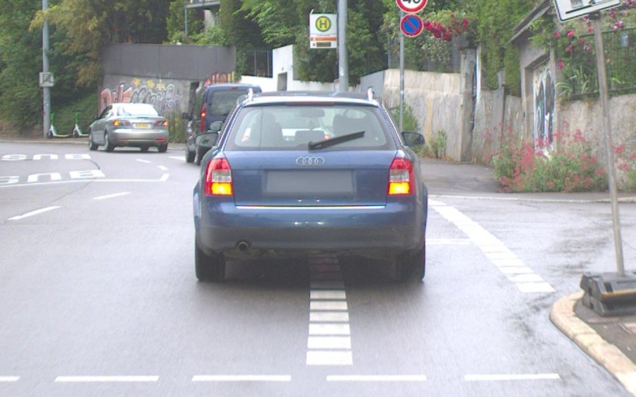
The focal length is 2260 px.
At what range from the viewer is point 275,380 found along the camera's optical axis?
11602 mm

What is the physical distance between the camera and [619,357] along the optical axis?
12.2 meters

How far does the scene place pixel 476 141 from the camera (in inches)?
1887

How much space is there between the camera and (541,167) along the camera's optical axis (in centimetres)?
3369

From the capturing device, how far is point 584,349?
12.7 metres

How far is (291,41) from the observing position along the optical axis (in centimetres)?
7438

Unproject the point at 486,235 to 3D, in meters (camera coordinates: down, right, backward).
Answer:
(0.35, 1.59, -21.29)

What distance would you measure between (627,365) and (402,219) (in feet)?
13.0

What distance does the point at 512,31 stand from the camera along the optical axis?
4450 cm

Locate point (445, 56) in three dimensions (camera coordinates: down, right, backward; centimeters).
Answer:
(-331, 299, -5289)

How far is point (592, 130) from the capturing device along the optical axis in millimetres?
33158

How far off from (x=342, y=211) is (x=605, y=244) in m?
4.95

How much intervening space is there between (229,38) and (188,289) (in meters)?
58.4

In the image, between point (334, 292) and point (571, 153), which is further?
point (571, 153)

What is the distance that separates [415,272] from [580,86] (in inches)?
725

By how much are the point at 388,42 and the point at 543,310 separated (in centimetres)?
4531

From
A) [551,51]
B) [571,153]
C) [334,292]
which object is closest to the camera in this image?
[334,292]

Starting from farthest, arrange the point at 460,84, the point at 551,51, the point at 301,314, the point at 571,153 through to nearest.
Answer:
the point at 460,84, the point at 551,51, the point at 571,153, the point at 301,314

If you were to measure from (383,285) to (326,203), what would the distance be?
0.89m

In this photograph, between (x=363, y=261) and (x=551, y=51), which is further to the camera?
(x=551, y=51)

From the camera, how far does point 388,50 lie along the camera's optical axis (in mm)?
60225

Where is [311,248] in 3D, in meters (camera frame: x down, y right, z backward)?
(0.34, -0.05, -15.65)
